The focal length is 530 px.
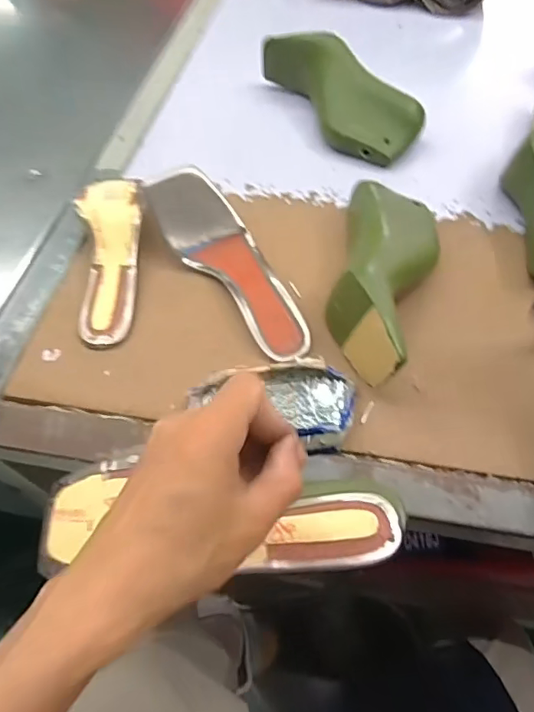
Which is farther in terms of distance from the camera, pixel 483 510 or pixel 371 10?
pixel 371 10

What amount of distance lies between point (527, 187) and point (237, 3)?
587 millimetres

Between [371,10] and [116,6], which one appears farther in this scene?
[116,6]

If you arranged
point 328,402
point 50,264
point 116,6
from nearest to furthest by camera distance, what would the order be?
point 328,402
point 50,264
point 116,6

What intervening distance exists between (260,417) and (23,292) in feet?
1.262

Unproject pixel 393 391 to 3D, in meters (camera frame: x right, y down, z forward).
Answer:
(0.110, 0.030, 0.447)

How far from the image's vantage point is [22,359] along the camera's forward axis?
509 mm

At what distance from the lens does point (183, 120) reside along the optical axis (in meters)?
0.683

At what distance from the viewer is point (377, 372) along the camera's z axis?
0.426 m

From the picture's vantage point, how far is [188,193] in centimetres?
53.3

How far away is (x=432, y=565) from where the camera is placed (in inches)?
28.03

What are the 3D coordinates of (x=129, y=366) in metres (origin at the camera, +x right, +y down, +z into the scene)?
(-0.124, 0.009, 0.494)

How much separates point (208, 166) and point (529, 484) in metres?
0.490

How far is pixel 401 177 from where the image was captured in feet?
1.948

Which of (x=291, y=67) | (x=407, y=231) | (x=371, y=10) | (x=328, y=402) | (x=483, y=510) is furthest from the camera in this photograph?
(x=371, y=10)

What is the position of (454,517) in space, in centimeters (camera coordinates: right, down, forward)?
(14.0, 12.0, 38.3)

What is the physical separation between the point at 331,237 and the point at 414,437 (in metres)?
0.236

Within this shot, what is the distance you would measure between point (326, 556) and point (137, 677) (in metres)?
0.132

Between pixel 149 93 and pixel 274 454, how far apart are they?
0.635 meters

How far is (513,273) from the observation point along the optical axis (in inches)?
20.23

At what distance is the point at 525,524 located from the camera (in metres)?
0.378

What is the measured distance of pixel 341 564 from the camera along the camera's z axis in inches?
12.62

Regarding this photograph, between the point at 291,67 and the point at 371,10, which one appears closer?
the point at 291,67
